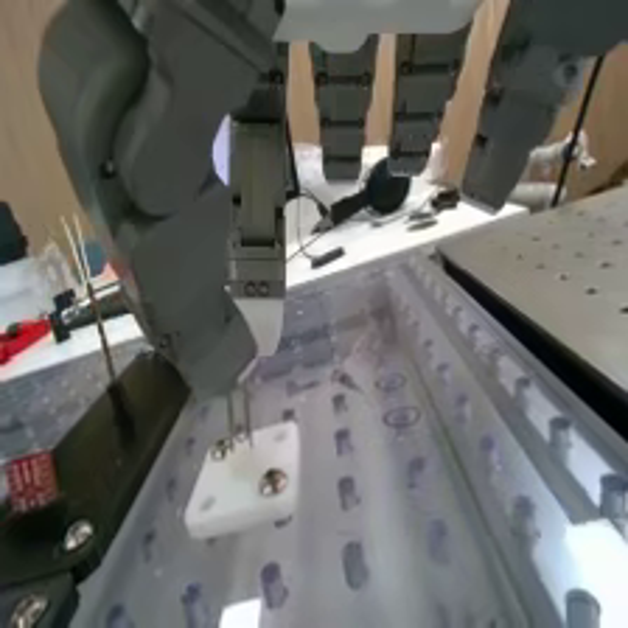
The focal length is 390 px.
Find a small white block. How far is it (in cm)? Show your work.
Pixel: (225, 497)
Edges: (193, 494), (299, 468)
Size in the image = √((299 - 193)² + (494 - 468)²) = 109 px
True size ≈ 4.1 cm
Distance = focal length · true size / size in the image = 390 · 4.1 / 109 = 14.7 cm
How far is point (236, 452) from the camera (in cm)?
15.6
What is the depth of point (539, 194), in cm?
225.0
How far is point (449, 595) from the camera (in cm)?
9.6
